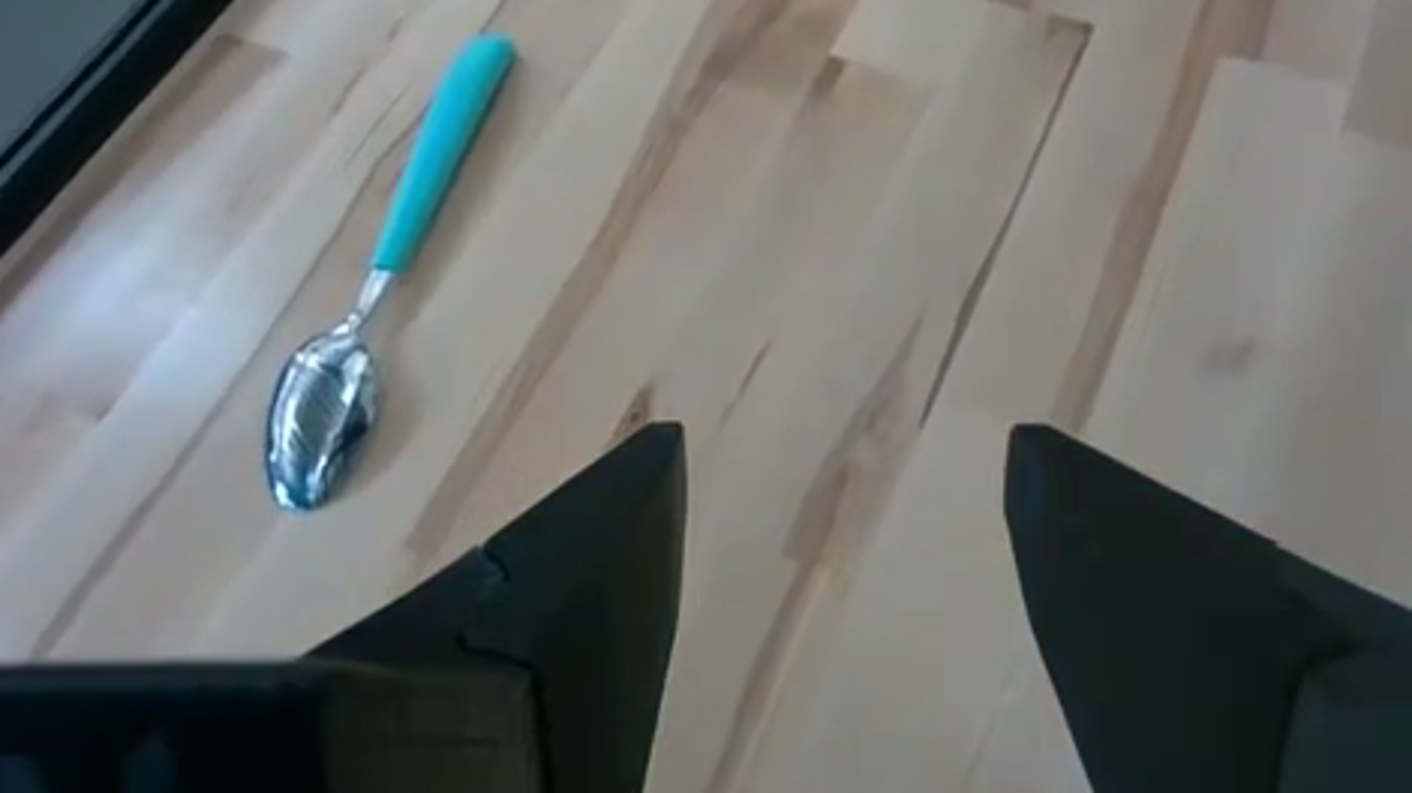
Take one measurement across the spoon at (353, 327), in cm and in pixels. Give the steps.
Physical size ≈ 17.9 cm
Endpoints: (286, 505), (460, 51)
Size in pixels = sqrt((460 - 286)^2 + (505 - 51)^2) = 486 px
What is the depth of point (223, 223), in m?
0.375
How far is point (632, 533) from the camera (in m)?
0.079
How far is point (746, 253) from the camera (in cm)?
33.0
